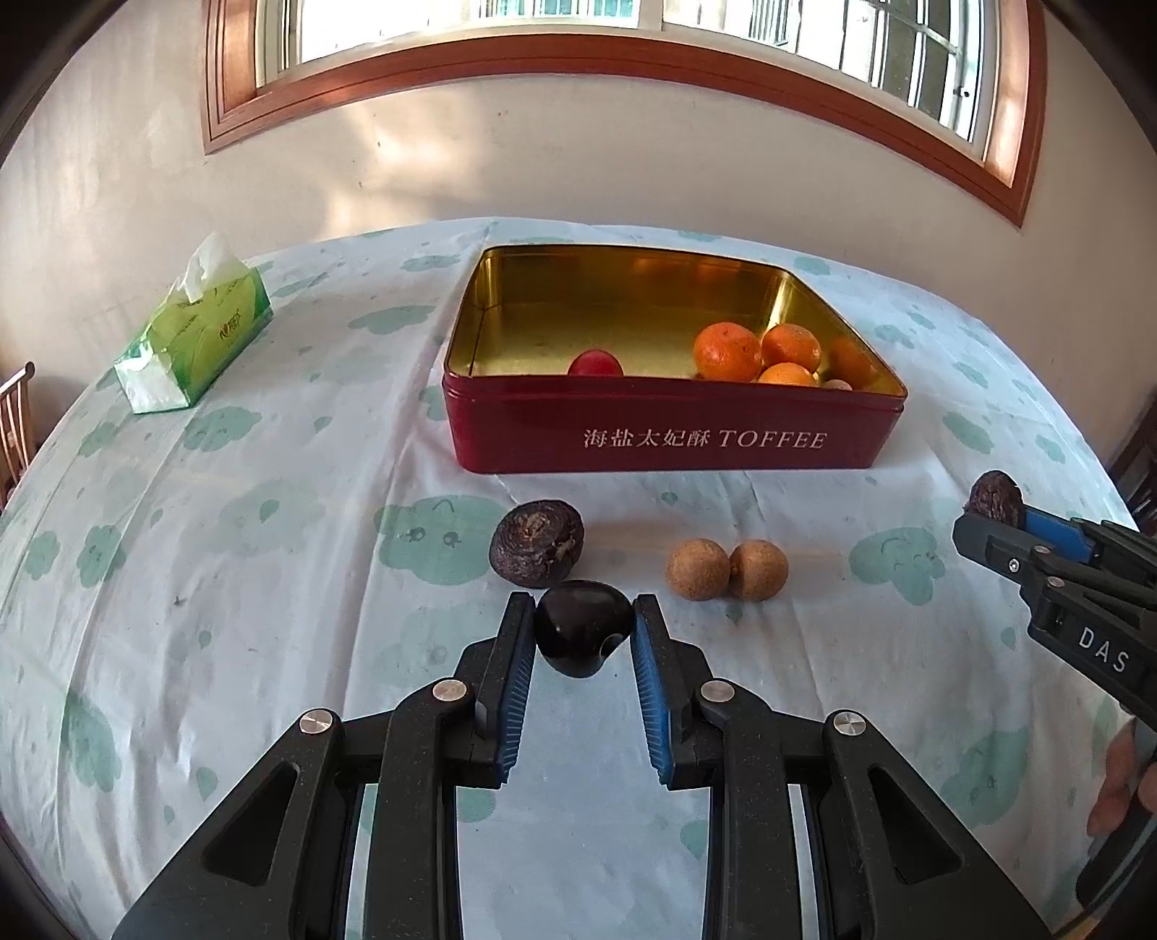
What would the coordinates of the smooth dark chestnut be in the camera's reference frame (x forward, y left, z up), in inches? (4.3, 0.0, -1.4)
